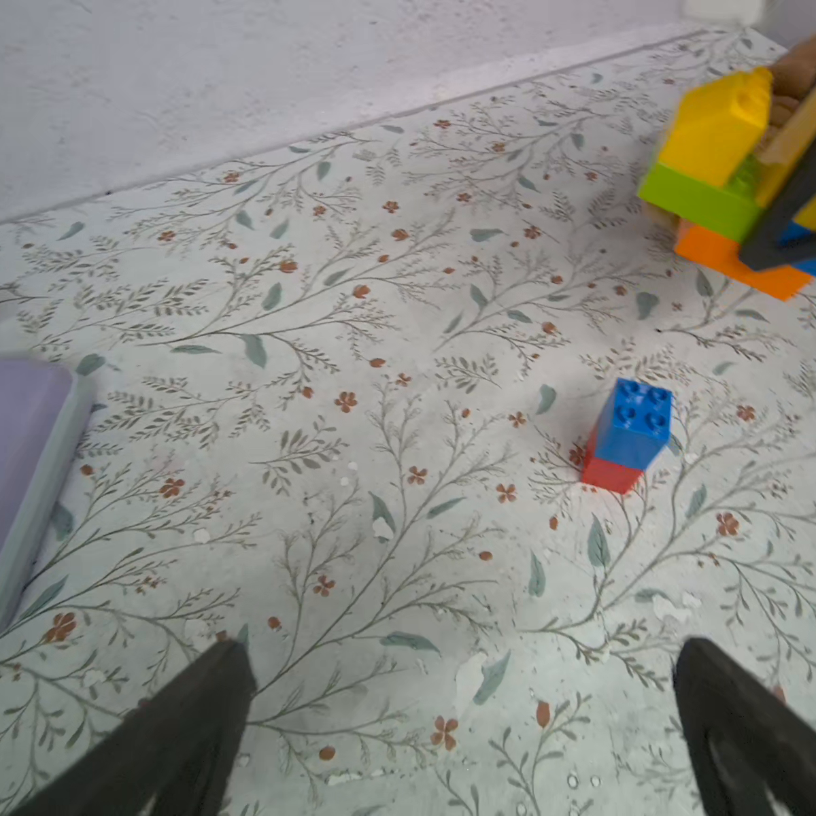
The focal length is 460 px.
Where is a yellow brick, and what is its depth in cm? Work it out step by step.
Pixel: (720, 123)
Edges: (681, 103), (760, 136)
Span in pixels = √((760 - 681)² + (136 - 103)²) = 86 px
Physical span ≈ 3.7 cm
Depth = focal length × physical span / span in pixels = 460 × 3.7 / 86 = 19.8 cm
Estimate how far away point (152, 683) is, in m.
0.25
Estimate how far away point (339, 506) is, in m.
0.30
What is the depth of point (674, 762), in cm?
23.5
